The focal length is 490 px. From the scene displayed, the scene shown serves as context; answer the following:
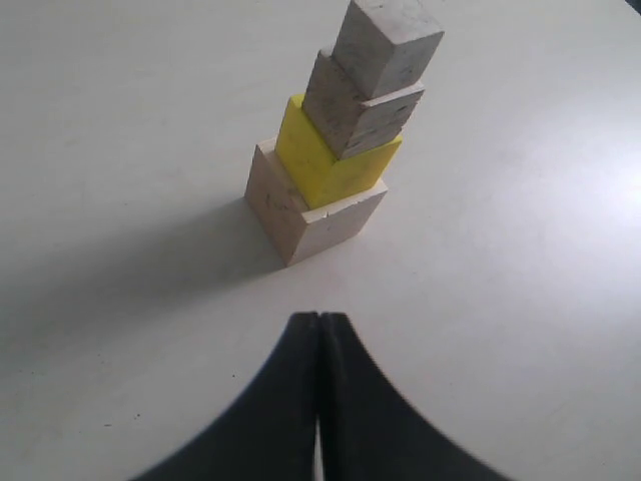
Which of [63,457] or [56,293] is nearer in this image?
[63,457]

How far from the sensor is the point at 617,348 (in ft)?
1.550

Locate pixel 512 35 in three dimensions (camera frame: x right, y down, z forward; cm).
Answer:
(26.8, -25.2, 68.8)

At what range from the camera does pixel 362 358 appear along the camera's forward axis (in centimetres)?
9.4

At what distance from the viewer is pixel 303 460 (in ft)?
0.206

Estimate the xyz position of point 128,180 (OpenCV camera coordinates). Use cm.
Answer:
(-16.5, -3.2, 43.2)

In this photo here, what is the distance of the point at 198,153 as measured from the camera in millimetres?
464

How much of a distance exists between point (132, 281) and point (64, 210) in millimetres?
83

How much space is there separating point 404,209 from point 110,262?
0.893 feet

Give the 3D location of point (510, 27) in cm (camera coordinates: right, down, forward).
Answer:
(26.9, -26.7, 69.7)

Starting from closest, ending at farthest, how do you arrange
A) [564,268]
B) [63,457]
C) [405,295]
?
1. [63,457]
2. [405,295]
3. [564,268]

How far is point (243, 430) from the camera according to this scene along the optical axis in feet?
0.228

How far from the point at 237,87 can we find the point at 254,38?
0.261 ft

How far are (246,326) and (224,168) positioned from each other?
15.3 centimetres

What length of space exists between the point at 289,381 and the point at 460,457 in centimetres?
3.1

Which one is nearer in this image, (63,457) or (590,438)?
(63,457)

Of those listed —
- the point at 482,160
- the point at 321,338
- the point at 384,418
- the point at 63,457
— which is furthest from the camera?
the point at 482,160

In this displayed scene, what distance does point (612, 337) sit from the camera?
477mm

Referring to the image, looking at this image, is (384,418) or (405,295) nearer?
(384,418)

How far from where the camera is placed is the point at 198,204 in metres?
0.437

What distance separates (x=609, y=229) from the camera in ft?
1.798

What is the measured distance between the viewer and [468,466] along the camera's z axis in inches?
2.43

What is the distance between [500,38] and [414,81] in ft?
1.496
